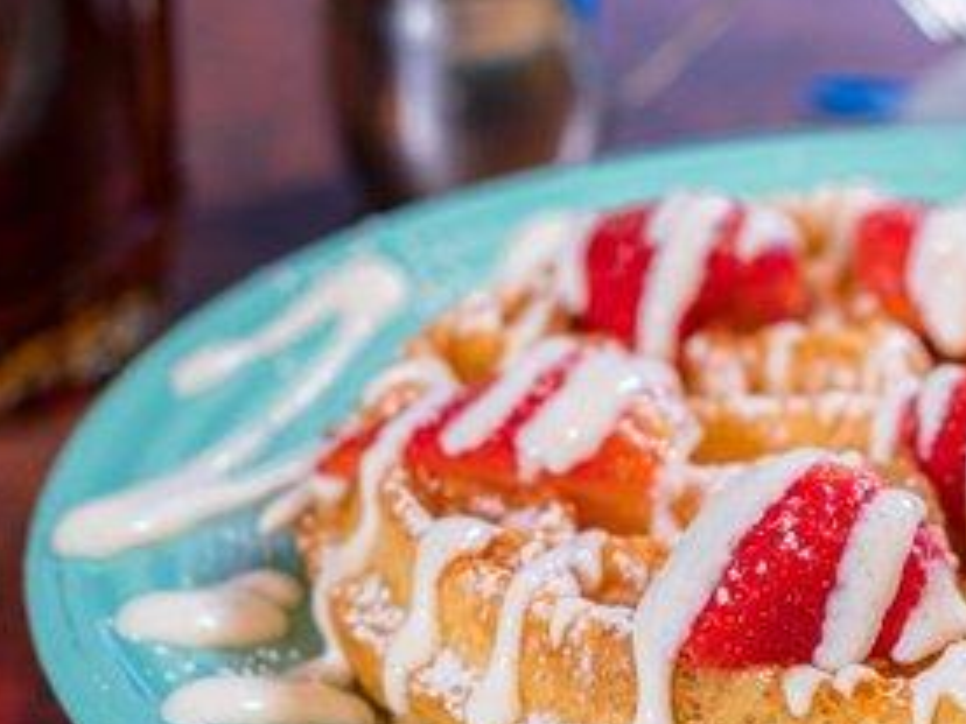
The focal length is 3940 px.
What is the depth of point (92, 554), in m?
0.585
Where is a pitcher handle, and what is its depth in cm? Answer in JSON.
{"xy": [708, 5], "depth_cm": 83.5}
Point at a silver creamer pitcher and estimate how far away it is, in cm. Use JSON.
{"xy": [481, 19], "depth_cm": 70.7}
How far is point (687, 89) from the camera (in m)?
0.793
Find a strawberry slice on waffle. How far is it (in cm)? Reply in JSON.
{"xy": [810, 571], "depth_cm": 52.2}
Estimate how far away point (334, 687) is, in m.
0.562
